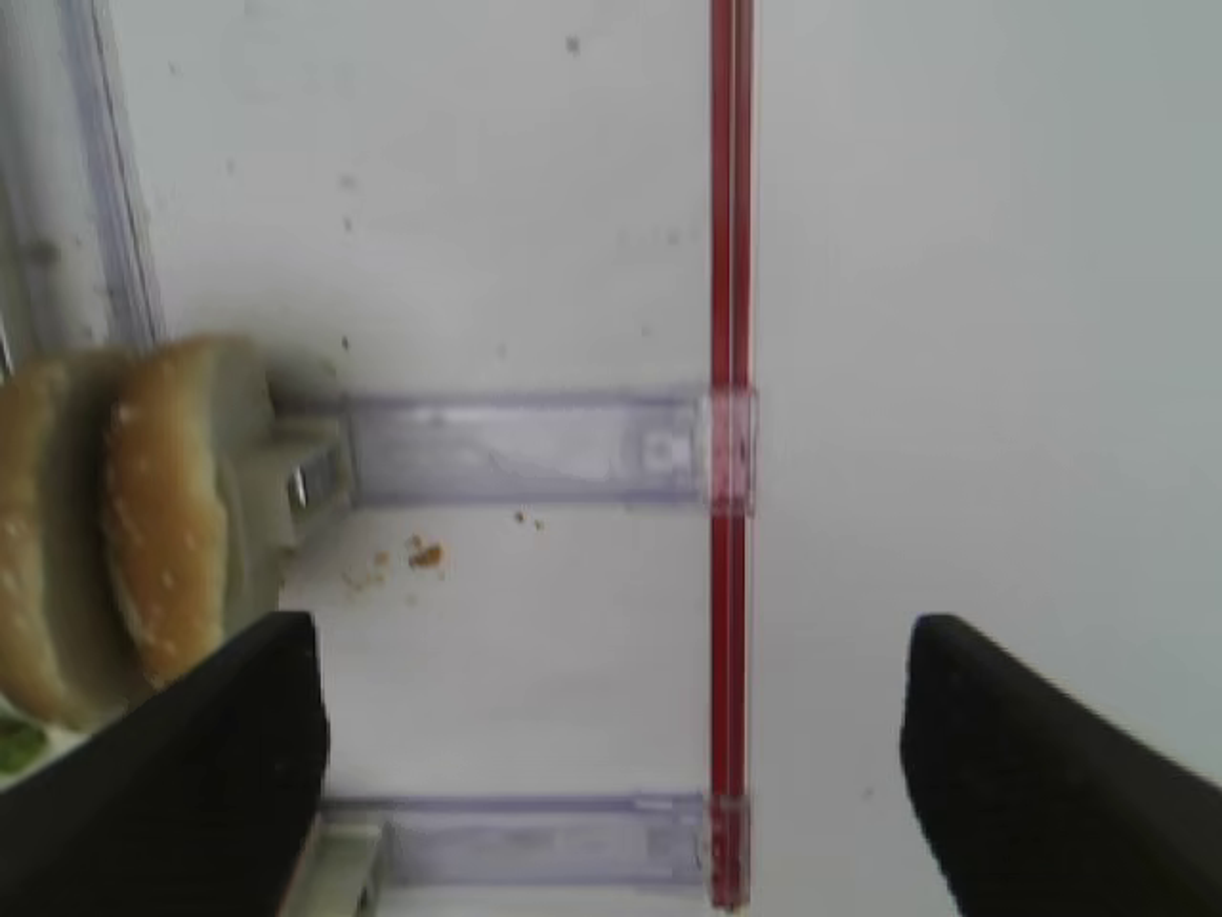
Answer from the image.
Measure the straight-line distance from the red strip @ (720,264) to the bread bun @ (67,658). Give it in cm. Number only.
17.3
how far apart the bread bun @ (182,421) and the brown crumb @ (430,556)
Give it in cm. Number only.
10.2
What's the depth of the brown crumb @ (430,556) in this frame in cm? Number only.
27.7
